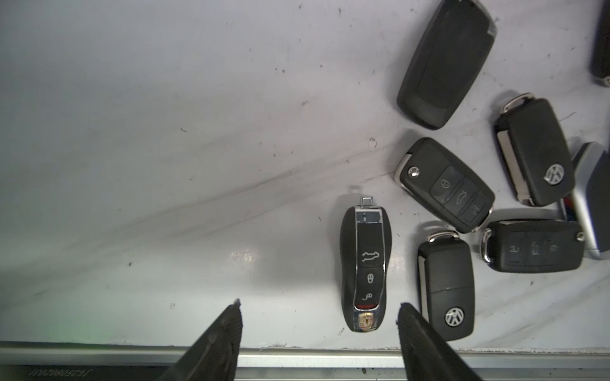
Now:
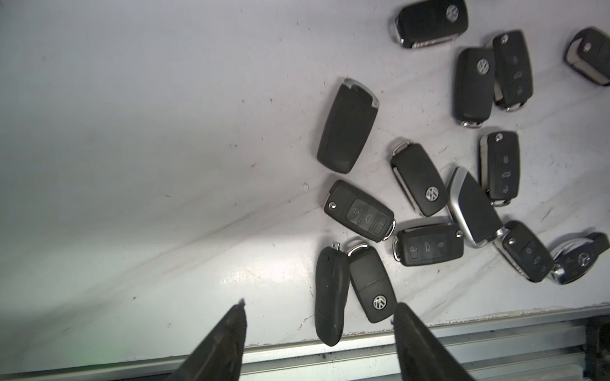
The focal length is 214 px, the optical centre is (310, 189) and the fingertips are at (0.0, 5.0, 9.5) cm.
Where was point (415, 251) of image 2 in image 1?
[517, 253]
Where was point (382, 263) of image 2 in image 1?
[471, 264]
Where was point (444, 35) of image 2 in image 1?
out of view
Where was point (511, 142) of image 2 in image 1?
out of view
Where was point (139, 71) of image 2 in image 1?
out of view
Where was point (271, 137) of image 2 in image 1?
[333, 66]
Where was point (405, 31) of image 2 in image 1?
out of view
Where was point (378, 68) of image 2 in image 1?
out of view
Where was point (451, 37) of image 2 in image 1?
out of view
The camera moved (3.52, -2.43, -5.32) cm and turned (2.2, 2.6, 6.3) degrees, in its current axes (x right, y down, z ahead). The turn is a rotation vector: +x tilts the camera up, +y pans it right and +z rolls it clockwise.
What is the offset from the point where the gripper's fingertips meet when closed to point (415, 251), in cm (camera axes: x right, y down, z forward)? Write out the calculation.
Same point in image 1: (517, 253)
Lens distortion: small
With the camera's turn undone = (517, 253) rotated by (-2.2, -2.6, -6.3) degrees = (507, 237)
Parallax in x = 507 - 415 = 92 px
Pixels from centre = 507 - 310 = 197 px
Depth = (focal length * move right - pixels from centre * move ahead) / parallax = (214 * 3.52 - 197 * (-5.32)) / 92 = (753.28 - (-1048.04)) / 92 = 1801.32 / 92 = 19.6 cm
Right of the camera ≈ 9.7 cm
Down from the camera ≈ 5.3 cm
Offset = (right, down, depth) - fingertips = (9.7, 5.3, 19.6) - (0.0, 5.0, 9.5) = (9.7, 0.3, 10.1) cm
Is that point where the fingertips would close? no
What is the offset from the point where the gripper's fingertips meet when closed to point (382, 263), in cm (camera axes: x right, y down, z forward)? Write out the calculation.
Same point in image 1: (471, 264)
Lens distortion: small
With the camera's turn undone = (471, 264) rotated by (-2.2, -2.6, -6.3) degrees = (466, 253)
Parallax in x = 466 - 382 = 84 px
Pixels from centre = 466 - 310 = 156 px
Depth = (focal length * move right - pixels from centre * move ahead) / parallax = (214 * 3.52 - 156 * (-5.32)) / 84 = (753.28 - (-829.92)) / 84 = 1583.2 / 84 = 18.8 cm
Right of the camera ≈ 6.3 cm
Down from the camera ≈ 6.1 cm
Offset = (right, down, depth) - fingertips = (6.3, 6.1, 18.8) - (0.0, 5.0, 9.5) = (6.3, 1.1, 9.3) cm
Is that point where the fingertips would close? no
